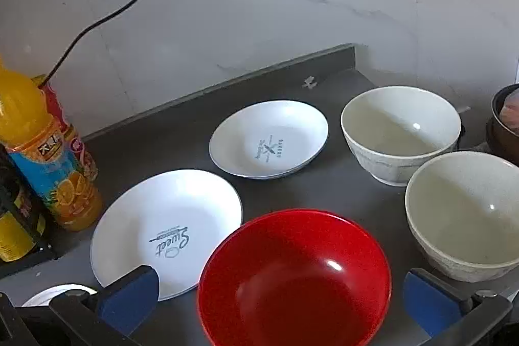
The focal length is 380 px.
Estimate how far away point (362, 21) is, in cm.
65.6
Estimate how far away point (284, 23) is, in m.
0.612
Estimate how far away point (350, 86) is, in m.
0.654
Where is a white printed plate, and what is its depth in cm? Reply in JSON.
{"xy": [270, 139], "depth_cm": 57.4}
